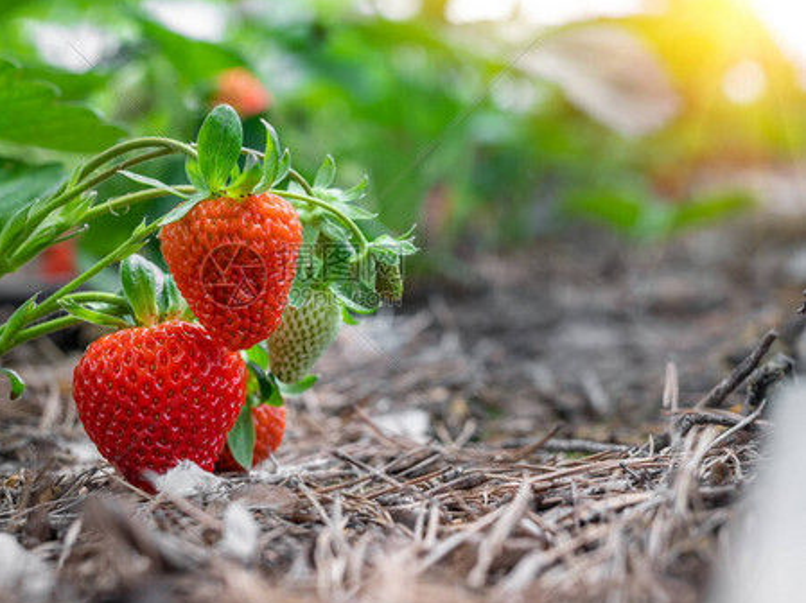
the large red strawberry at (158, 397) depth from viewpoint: 29.5 cm
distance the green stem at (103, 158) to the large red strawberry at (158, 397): 5.3 cm
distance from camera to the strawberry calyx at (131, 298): 30.6 cm
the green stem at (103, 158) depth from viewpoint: 28.9 cm
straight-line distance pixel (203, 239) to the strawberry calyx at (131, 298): 2.7 cm
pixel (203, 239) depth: 29.0 cm
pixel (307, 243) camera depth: 30.7 cm
